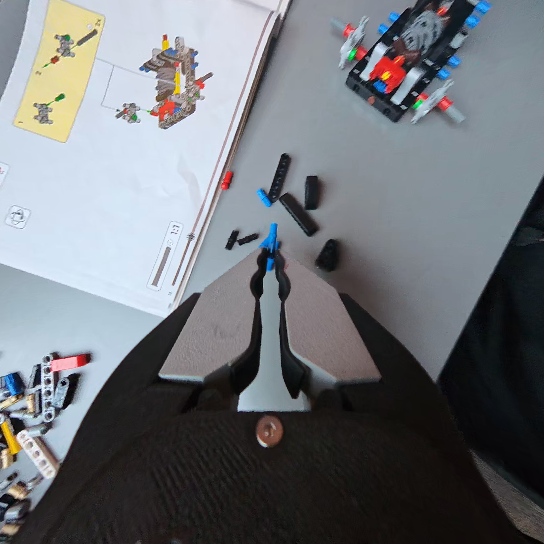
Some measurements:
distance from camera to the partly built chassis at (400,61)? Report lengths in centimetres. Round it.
Approx. 17 centimetres.
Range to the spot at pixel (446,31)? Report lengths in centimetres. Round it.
Approx. 18 centimetres.
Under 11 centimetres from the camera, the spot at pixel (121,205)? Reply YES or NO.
NO.
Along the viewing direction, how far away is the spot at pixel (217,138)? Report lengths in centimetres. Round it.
Approx. 18 centimetres.
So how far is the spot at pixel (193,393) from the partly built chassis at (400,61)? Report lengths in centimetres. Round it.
Approx. 25 centimetres.
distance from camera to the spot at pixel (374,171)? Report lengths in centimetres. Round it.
Approx. 19 centimetres.
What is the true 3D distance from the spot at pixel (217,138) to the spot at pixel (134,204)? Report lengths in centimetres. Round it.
Approx. 8 centimetres.
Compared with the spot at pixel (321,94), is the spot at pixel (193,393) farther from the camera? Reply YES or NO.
NO.
